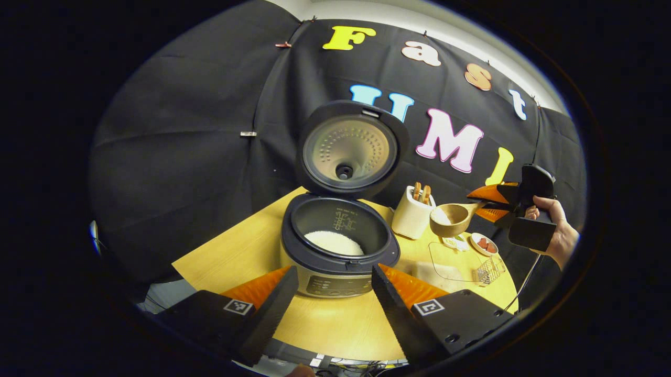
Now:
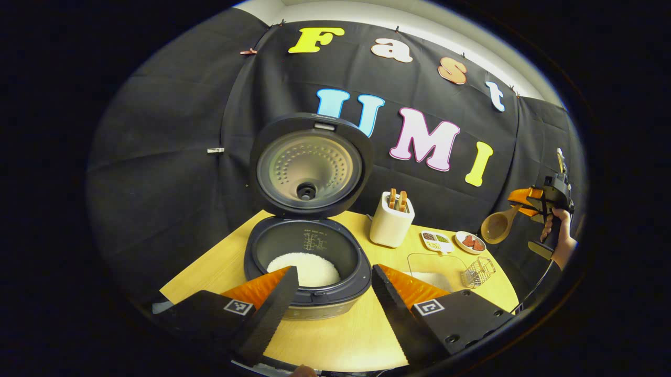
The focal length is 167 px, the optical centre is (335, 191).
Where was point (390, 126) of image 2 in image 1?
[418, 125]
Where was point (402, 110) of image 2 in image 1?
[430, 110]
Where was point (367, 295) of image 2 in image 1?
hidden
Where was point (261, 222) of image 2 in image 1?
[299, 196]
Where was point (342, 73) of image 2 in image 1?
[374, 71]
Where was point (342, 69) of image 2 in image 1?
[374, 68]
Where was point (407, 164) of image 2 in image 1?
[432, 163]
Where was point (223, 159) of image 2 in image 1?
[255, 143]
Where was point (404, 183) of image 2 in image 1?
[428, 180]
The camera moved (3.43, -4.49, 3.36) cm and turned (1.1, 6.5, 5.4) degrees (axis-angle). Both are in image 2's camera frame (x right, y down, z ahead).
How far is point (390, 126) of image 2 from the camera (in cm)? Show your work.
Match in image 1: (418, 125)
Lens distortion: too large to triangulate
Depth by eye ≈ 70.9 cm
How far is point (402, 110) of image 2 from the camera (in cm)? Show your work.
Match in image 1: (430, 110)
Lens distortion: too large to triangulate
Depth by eye ≈ 67.1 cm
